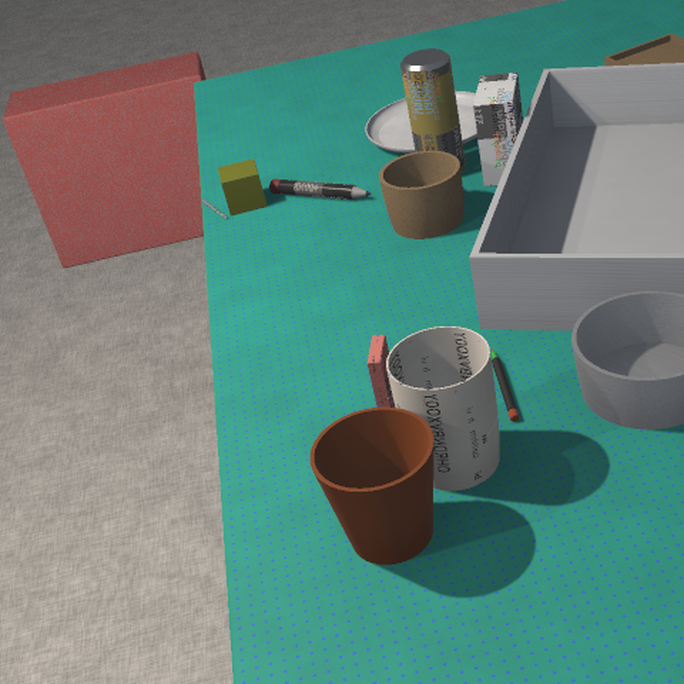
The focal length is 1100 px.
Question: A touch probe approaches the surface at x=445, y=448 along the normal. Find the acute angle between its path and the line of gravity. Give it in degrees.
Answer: around 88 degrees

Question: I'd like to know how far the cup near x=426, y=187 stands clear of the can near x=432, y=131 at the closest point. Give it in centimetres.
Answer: around 4.0 centimeters

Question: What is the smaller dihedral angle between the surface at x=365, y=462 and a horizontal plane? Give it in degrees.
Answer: around 81 degrees

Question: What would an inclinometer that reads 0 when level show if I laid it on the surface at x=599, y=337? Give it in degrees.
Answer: around 85 degrees

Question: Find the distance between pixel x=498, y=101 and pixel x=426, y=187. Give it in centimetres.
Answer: around 13.0 centimeters

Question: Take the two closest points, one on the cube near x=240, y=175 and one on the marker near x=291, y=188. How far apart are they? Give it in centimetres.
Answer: around 0.8 centimeters

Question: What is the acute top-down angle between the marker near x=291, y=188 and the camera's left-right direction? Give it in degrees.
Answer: around 27 degrees

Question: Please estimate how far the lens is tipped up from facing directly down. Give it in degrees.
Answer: around 56 degrees

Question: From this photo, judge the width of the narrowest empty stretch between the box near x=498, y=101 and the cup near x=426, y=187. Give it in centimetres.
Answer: around 4.2 centimeters

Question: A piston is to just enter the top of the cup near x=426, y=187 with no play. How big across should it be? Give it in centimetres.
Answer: around 7.5 centimeters

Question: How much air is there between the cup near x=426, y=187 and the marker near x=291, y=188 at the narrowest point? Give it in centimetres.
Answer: around 4.7 centimeters

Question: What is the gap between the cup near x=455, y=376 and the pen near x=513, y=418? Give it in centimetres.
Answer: around 2.4 centimeters

